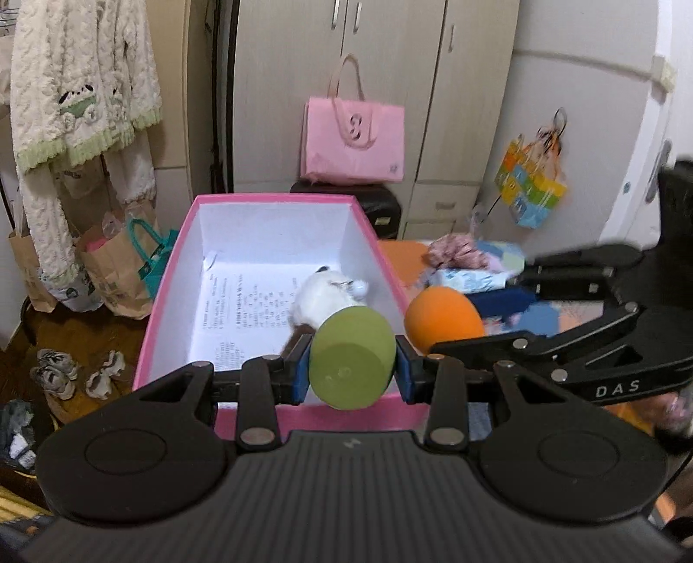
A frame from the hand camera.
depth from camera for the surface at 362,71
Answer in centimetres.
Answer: 91.9cm
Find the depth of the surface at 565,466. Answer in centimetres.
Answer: 4.3cm
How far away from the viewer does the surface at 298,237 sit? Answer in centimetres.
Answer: 42.9cm
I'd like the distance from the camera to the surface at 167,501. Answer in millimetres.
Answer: 37mm
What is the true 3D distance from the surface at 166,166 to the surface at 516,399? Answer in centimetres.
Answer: 126.3cm
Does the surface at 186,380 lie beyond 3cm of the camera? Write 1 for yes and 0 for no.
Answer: 1
